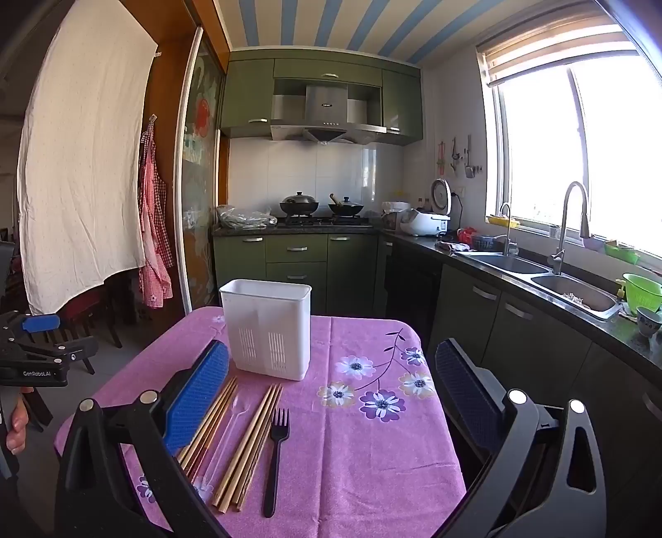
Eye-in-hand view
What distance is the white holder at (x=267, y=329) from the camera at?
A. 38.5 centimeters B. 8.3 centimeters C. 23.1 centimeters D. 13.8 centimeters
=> A
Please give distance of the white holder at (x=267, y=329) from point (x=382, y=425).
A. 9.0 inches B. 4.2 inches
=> A
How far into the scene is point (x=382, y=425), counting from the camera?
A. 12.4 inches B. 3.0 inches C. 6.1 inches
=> A
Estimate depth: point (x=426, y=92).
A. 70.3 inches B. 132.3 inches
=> A
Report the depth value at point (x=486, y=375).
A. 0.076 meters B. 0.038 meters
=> A
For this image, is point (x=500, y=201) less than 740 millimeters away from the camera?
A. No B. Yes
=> A
